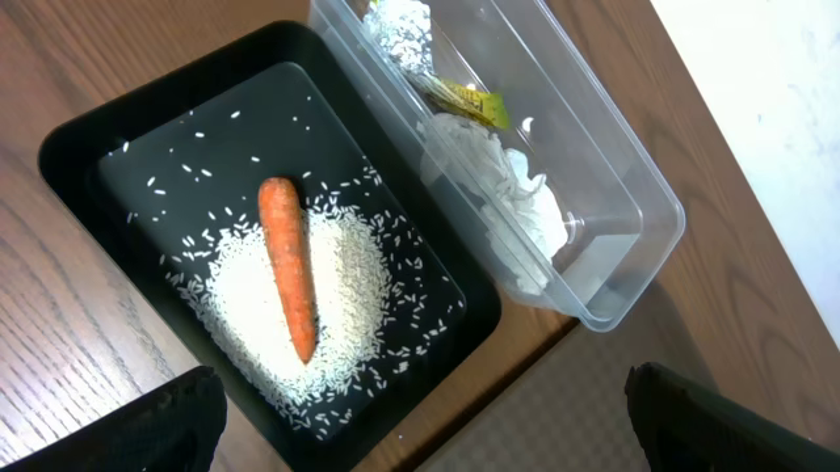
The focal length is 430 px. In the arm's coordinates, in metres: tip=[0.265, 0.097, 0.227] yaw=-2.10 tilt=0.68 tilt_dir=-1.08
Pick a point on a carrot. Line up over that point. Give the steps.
Carrot: at (278, 196)
Going straight down, the gripper lands at: (297, 316)
Offset right in the picture ≈ -0.016 m
Offset up in the picture ≈ 0.081 m
Picture right, in the arm's axes = (cos(yaw), sin(yaw)) = (cos(-2.10), sin(-2.10)) = (-0.505, -0.863)
Picture up, in the arm's axes = (-sin(yaw), cos(yaw)) = (0.863, -0.505)
Move = offset right × picture right + offset up × picture up = -0.016 × (-0.505, -0.863) + 0.081 × (0.863, -0.505) = (0.078, -0.027) m
Target = tip + move = (0.265, 0.097) + (0.078, -0.027) = (0.343, 0.070) m
Length of the move = √(0.078² + (-0.027)²) = 0.083 m
Lined up already (within 0.02 m)? 0.083 ≥ 0.02, so no
